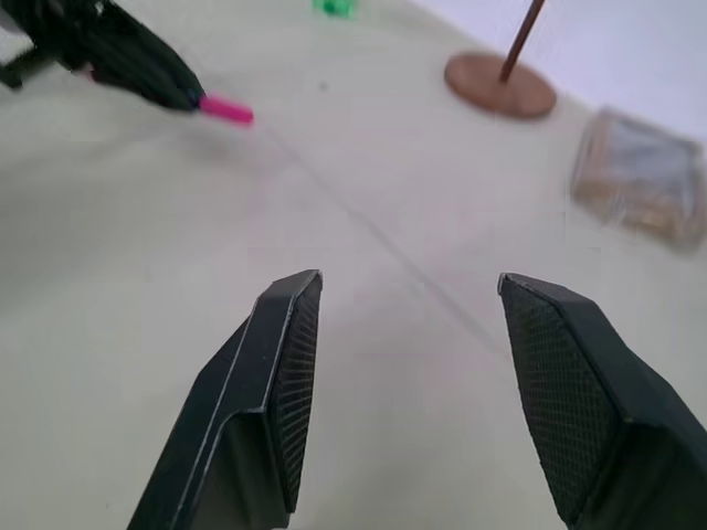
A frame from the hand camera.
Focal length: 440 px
How far are the surface at (473, 74) and the surface at (600, 161) from each other, in cm? Number only. 18.1
From where this photo was taken, how far away is the surface at (97, 67), in cm? Number only. 24.5
At what distance from the camera does the surface at (677, 218) appear, in cm? Number only. 37.6
